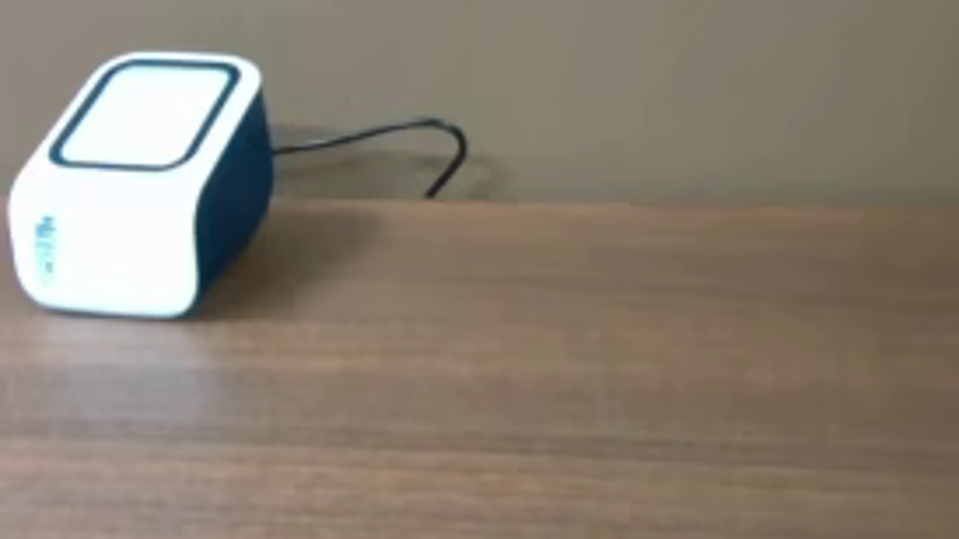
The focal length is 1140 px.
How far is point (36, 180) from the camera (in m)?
0.502
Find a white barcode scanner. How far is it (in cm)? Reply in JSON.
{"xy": [145, 183], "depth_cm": 49.7}
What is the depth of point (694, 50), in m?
0.603
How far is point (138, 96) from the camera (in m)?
0.541
